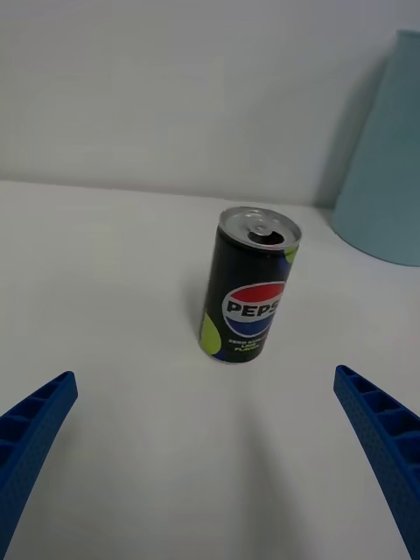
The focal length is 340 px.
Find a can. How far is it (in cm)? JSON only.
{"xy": [251, 263], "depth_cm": 20.1}
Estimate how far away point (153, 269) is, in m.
0.340
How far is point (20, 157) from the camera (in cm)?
44.9
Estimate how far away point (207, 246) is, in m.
0.389
